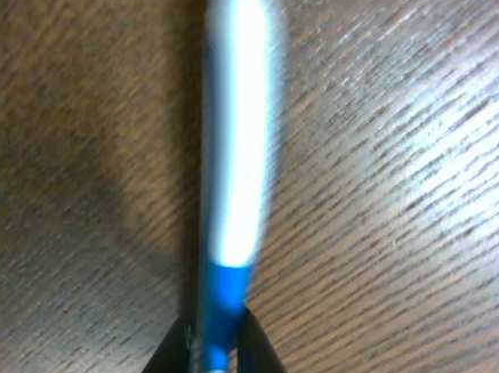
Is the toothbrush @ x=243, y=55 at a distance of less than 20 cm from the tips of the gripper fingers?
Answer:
Yes
